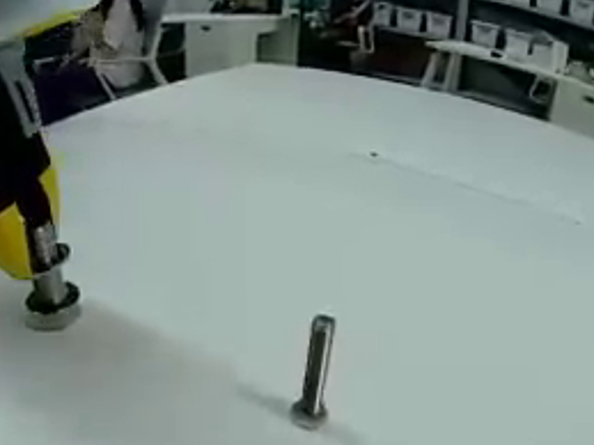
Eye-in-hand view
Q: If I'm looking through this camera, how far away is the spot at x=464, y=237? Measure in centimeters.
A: about 41.3 cm
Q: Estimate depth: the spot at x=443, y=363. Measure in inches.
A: about 10.4 in
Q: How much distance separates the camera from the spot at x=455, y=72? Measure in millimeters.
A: about 4566 mm
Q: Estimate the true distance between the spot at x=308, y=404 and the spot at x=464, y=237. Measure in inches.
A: about 10.1 in
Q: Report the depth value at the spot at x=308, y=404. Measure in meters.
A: about 0.214 m
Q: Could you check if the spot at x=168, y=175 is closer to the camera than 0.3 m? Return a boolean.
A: false
